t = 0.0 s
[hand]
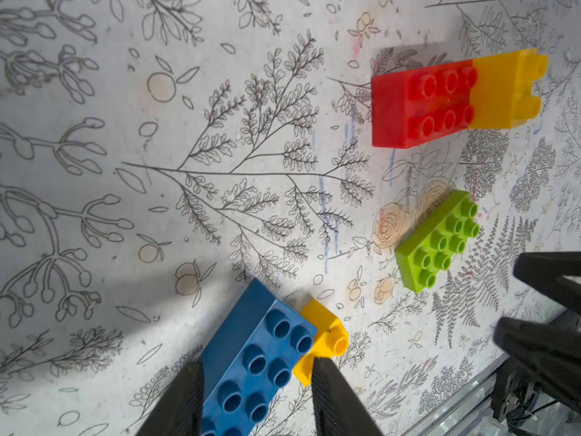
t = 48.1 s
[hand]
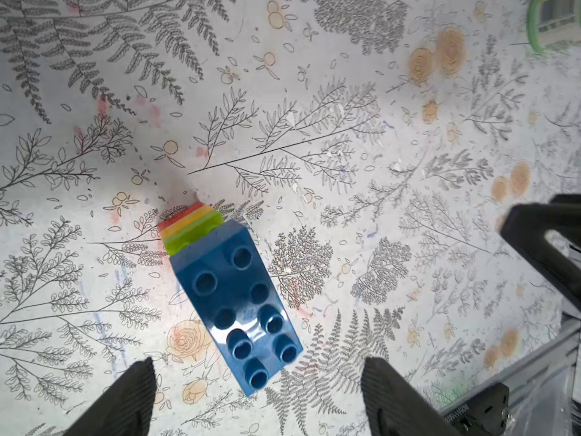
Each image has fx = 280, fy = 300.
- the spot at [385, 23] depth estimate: 23.7 centimeters.
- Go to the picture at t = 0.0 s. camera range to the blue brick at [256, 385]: 12.0 centimeters.
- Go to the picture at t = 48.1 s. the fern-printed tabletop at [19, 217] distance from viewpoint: 13.5 centimeters.
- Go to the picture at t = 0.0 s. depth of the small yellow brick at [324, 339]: 13.7 centimeters.
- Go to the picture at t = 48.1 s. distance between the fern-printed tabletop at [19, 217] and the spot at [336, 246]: 21.5 centimeters.
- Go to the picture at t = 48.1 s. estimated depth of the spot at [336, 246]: 24.8 centimeters.
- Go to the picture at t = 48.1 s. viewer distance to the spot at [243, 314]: 11.0 centimeters.
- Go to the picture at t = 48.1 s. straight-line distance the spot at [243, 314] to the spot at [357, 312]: 18.4 centimeters.
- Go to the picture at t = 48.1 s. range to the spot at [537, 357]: 46.6 centimeters.
